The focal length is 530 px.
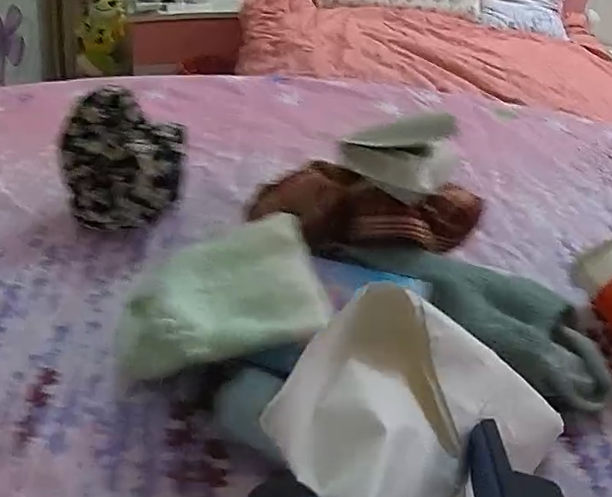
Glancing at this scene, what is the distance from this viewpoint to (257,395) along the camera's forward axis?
0.17m

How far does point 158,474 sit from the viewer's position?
0.533 ft

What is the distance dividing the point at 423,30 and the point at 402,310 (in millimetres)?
1812

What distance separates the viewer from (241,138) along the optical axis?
1.173 feet

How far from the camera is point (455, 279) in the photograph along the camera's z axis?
20.7 centimetres

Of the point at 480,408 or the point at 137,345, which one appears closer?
the point at 480,408

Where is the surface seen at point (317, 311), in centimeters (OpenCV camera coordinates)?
(0.4, 2.1, 17.3)

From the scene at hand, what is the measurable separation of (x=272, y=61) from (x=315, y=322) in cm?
129.0

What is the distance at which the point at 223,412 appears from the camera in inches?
6.53

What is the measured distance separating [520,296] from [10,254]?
249 mm

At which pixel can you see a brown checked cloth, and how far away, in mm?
(376, 215), 220 mm

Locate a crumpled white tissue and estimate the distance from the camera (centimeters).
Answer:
[403,430], 10.5 centimeters

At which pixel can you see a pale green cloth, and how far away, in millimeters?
(222, 303), 168 millimeters

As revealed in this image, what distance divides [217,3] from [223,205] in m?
1.87

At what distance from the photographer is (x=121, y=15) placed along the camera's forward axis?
1.89 m

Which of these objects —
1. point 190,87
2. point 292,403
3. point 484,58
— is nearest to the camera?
point 292,403

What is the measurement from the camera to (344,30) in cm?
157.6

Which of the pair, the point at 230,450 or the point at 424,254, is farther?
the point at 424,254

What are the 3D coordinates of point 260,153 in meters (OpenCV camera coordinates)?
(-0.031, -0.062, 0.340)

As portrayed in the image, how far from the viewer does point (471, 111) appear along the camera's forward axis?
17.33 inches
